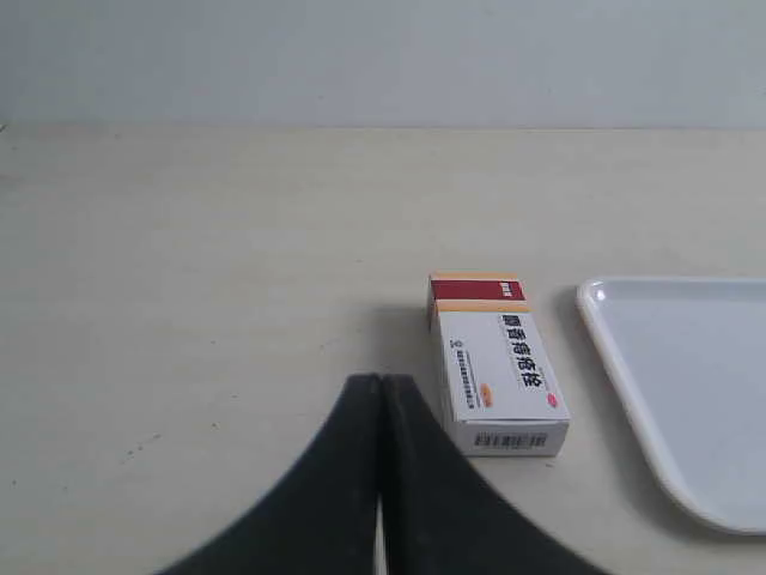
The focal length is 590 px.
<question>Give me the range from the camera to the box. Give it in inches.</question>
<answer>About 13.0 in.</answer>
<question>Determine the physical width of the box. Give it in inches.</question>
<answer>About 2.4 in.</answer>
